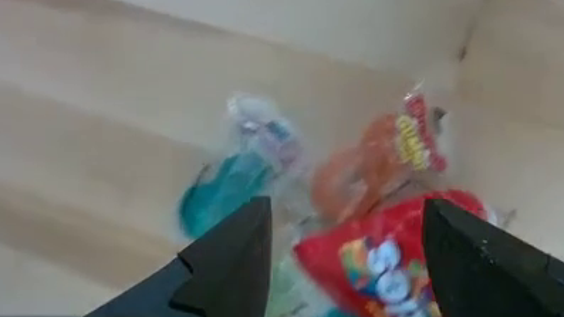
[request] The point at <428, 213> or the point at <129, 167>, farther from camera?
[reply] The point at <129, 167>
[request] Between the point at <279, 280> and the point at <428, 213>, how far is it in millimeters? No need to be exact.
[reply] 97mm
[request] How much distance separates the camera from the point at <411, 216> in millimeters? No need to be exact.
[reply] 141mm
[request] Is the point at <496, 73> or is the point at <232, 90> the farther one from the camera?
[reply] The point at <232, 90>
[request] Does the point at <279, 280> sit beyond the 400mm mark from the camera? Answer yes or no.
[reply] No
